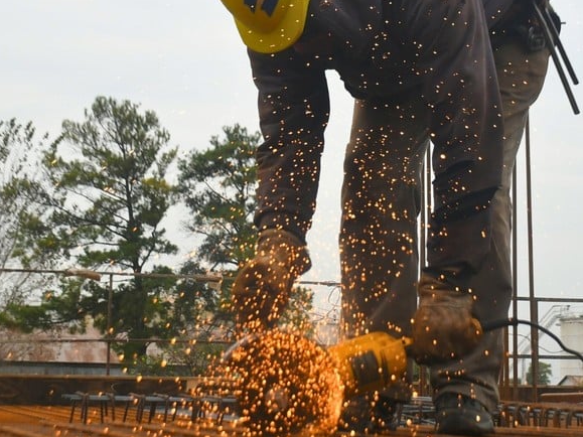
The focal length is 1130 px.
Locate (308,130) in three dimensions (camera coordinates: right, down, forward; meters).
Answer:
(0.06, -0.29, 3.67)

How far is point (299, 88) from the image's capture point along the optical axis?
362 cm

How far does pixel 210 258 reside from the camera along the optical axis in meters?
25.0

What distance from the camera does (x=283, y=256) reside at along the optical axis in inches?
135

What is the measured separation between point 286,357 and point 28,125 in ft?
72.6

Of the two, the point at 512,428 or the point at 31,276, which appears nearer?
the point at 512,428

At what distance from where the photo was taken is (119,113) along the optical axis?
1114 inches

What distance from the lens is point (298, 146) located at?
365 centimetres

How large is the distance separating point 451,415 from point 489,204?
61 cm

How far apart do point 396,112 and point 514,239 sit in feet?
12.2

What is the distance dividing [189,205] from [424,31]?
23.9 m

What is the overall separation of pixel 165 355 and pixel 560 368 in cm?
813

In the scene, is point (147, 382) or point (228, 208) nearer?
point (147, 382)

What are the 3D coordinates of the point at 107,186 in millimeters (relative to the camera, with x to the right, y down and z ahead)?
(-4340, -752, 27006)

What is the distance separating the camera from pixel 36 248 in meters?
25.7

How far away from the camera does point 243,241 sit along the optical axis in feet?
80.6

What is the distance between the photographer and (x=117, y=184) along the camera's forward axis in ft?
89.1

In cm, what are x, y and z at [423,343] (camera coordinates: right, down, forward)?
(36, 35, 309)

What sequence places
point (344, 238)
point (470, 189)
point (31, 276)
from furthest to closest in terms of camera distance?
1. point (31, 276)
2. point (344, 238)
3. point (470, 189)

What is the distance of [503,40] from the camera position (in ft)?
13.2

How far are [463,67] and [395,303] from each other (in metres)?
0.95

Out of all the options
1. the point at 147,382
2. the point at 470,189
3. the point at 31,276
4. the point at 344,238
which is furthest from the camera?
the point at 31,276

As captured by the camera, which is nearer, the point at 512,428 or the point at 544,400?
the point at 512,428
